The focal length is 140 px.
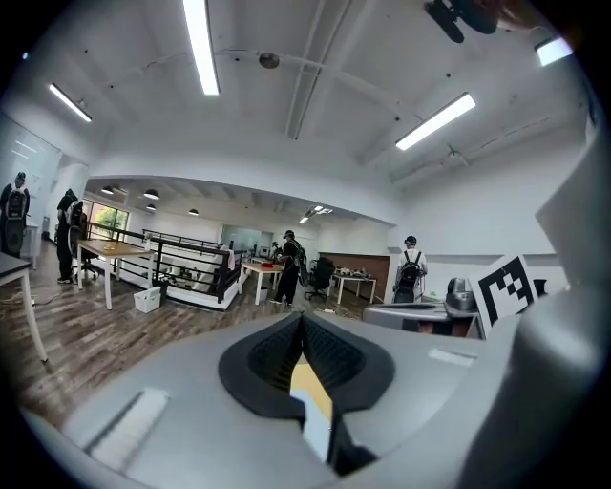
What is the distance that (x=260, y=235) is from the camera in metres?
6.083

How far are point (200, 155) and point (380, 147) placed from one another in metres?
3.595

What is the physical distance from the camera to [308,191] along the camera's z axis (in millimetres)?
2670

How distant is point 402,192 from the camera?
3299 mm

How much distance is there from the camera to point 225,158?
2.308 meters

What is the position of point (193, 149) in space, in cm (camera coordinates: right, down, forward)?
(-216.5, -184.5, 214.0)

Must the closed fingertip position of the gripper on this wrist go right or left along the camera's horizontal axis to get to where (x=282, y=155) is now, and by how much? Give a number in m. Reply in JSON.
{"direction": "left", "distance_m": 0.420}

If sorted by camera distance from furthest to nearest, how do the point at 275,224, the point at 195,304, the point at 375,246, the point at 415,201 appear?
the point at 275,224
the point at 375,246
the point at 415,201
the point at 195,304

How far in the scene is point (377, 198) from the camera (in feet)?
10.191

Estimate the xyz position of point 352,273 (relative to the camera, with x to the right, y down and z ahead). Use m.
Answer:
(1.443, 0.902, 3.999)

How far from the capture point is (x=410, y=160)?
2.526m

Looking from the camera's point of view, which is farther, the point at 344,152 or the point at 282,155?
the point at 344,152

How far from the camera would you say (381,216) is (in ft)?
10.145

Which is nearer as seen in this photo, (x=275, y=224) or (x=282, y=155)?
(x=282, y=155)

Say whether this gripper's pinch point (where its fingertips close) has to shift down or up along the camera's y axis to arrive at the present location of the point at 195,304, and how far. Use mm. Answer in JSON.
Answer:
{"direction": "down", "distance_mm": 976}

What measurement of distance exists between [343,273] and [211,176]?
4028mm

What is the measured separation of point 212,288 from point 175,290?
720 mm

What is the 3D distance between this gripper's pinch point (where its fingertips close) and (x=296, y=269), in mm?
2984

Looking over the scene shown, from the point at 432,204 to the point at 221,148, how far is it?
4529mm

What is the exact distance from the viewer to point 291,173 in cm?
261.0

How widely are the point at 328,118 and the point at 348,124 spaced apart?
15.41 inches

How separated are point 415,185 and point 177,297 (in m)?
5.572

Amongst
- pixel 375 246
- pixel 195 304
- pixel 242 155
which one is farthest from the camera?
pixel 375 246

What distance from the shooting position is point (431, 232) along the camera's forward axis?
2.478m

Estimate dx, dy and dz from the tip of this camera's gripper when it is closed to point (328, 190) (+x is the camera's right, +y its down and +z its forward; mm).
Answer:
(515, -1106, 2675)

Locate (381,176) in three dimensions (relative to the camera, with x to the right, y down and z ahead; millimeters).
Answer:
(1982, -1682, 3194)

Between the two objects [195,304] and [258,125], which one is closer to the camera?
[195,304]
